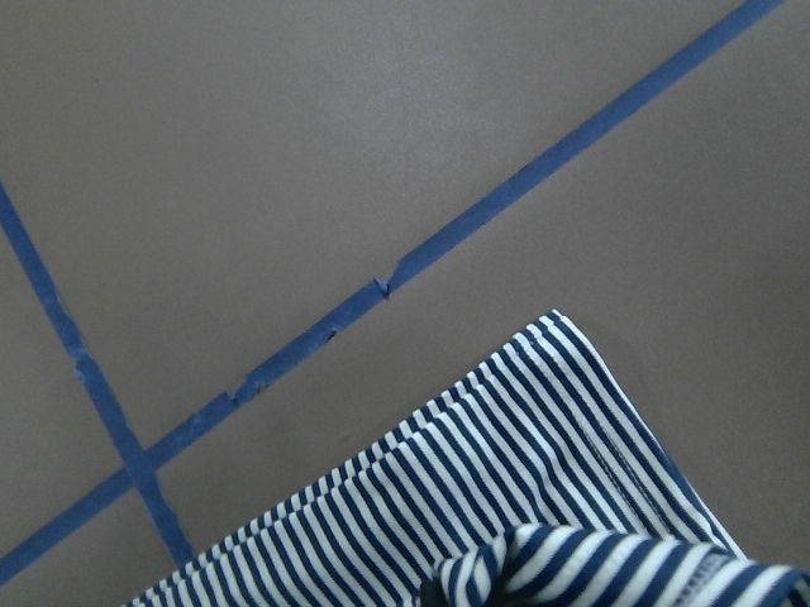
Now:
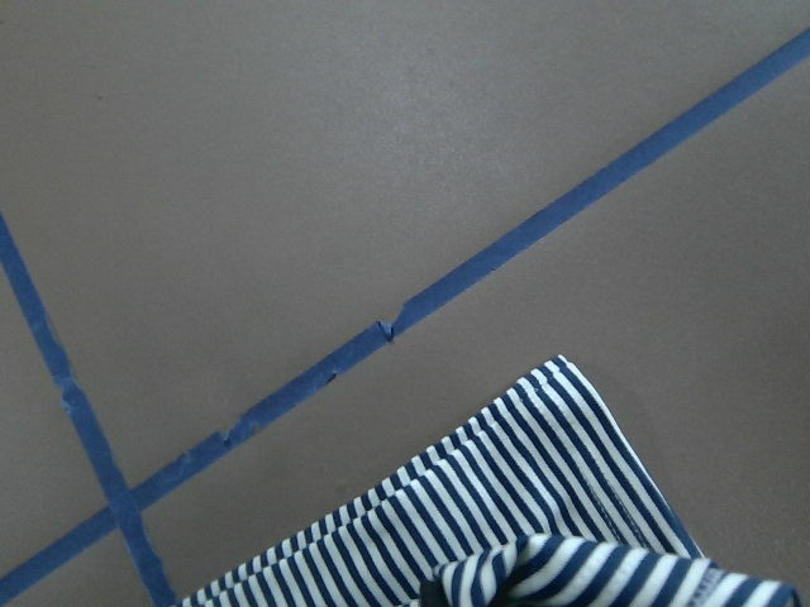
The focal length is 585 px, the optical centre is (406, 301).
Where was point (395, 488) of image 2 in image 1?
[398, 441]
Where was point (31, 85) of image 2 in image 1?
[29, 71]
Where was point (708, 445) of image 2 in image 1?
[696, 380]
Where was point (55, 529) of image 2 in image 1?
[74, 491]
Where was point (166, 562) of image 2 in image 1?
[181, 516]
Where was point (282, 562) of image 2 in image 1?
[292, 515]
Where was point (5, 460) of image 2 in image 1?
[24, 430]
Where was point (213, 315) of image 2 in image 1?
[215, 282]
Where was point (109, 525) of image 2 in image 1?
[126, 485]
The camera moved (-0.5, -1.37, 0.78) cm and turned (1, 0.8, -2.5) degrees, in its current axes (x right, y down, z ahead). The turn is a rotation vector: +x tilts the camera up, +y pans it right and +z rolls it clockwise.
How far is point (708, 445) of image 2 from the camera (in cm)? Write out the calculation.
Same point in image 1: (696, 380)
Lens distortion: small
Without the rotation = (696, 380) rotated by (-1, -0.8, 2.5) degrees = (683, 402)
Disparity in y = 402 − 445 = -43 px
Pixels from centre = 402 − 301 = 101 px
Depth = (focal length × move down − pixels from centre × move ahead) ÷ disparity = (585 × (-1.37) − 101 × 0.78) ÷ (-43) = (-801.45 − 78.78) ÷ (-43) = -880.23 ÷ (-43) = 20.5 cm
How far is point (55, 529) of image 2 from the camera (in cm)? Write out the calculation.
Same point in image 1: (74, 491)
Lens distortion: small
Without the rotation = (74, 491) rotated by (-1, -0.8, 2.5) degrees = (53, 489)
Disparity in y = 489 − 529 = -40 px
Pixels from centre = 489 − 301 = 188 px
Depth = (focal length × move down − pixels from centre × move ahead) ÷ disparity = (585 × (-1.37) − 188 × 0.78) ÷ (-40) = (-801.45 − 146.64) ÷ (-40) = -948.09 ÷ (-40) = 23.7 cm
